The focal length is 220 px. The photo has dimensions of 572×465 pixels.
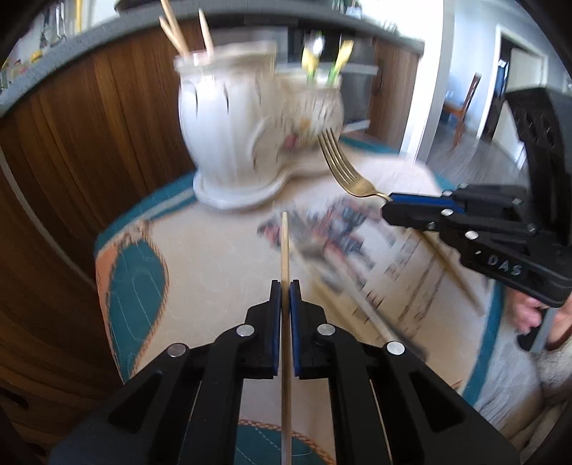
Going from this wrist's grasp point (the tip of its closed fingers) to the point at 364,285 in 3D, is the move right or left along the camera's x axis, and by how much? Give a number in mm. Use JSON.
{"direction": "right", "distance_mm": 65}

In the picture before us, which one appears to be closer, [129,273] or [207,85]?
[207,85]

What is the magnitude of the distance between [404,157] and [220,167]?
28.8cm

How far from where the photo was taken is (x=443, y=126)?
218.9 cm

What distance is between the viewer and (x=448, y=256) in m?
0.176

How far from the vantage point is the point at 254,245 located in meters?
0.193

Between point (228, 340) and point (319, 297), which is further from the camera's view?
point (319, 297)

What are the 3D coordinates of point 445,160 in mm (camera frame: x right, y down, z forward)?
(1435, -658, 1470)

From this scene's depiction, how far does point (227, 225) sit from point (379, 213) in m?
0.157

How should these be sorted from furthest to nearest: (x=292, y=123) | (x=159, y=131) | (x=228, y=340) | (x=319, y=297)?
(x=159, y=131) > (x=292, y=123) > (x=319, y=297) > (x=228, y=340)

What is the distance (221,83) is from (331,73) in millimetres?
138

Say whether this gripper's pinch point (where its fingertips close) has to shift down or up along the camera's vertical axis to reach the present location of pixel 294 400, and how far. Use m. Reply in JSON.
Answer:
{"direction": "down", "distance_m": 0.069}

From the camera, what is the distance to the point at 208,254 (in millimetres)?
185

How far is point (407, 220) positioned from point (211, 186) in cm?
17.5

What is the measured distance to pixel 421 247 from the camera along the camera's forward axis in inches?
7.32

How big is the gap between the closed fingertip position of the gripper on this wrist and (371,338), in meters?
0.074

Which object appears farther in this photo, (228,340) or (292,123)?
(292,123)

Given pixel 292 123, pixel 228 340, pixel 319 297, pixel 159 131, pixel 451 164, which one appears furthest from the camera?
pixel 451 164

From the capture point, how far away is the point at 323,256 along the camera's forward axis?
0.604ft

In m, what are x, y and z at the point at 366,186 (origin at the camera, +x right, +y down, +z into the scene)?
(0.062, -0.036, 0.153)

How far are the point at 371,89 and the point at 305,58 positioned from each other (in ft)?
2.055

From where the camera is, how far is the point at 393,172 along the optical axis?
0.270 m

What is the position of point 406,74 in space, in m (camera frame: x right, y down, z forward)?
(0.582, -0.757, 0.712)

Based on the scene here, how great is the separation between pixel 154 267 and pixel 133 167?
1.053 ft

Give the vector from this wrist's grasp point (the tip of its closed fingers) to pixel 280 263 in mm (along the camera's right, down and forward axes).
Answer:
(-2, -11, 50)

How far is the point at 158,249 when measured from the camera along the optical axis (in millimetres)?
185

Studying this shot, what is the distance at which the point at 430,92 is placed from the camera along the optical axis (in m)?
0.745
